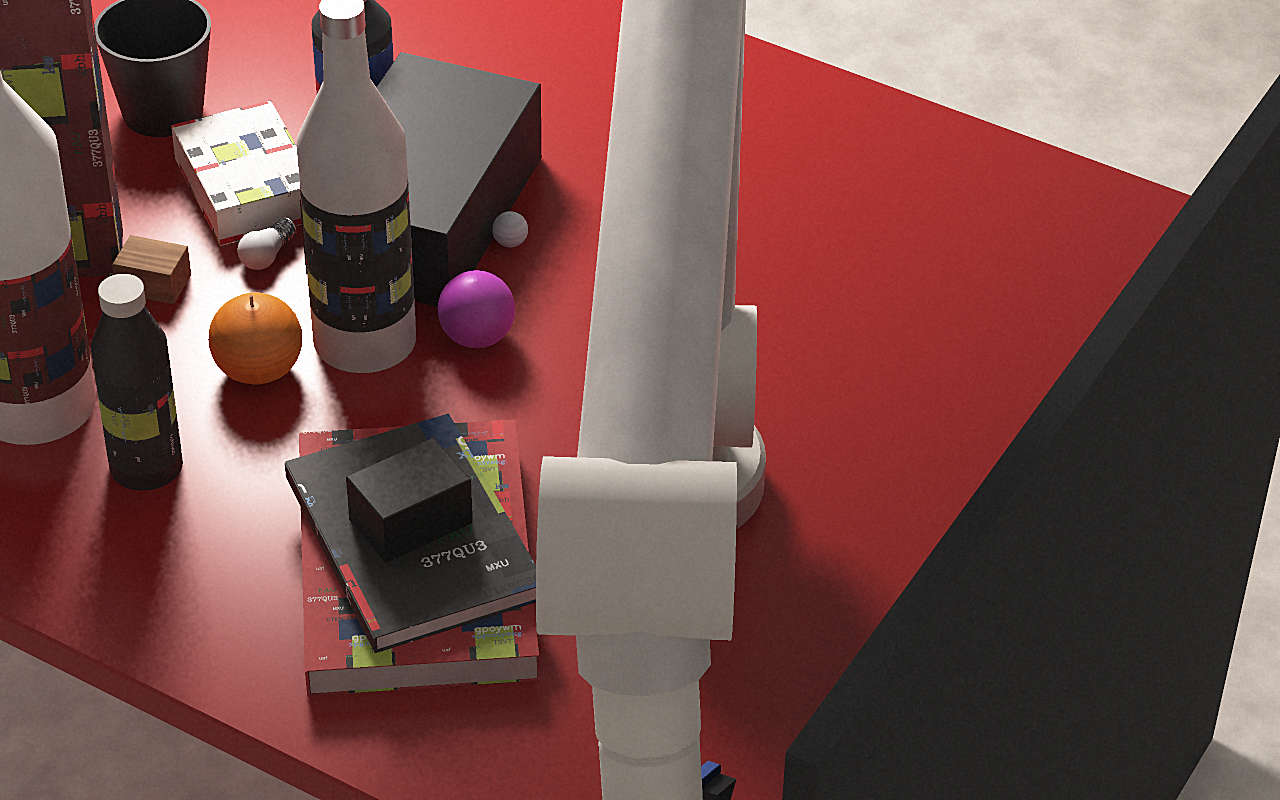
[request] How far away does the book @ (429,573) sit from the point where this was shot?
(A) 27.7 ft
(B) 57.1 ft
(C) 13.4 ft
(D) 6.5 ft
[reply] D
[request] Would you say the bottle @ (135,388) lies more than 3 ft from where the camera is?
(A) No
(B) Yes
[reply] B
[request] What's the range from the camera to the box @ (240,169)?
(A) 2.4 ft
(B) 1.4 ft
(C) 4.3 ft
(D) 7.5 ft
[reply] D
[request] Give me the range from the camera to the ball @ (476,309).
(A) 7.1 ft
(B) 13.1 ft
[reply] A
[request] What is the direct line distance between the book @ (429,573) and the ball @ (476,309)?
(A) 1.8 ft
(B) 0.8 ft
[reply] B
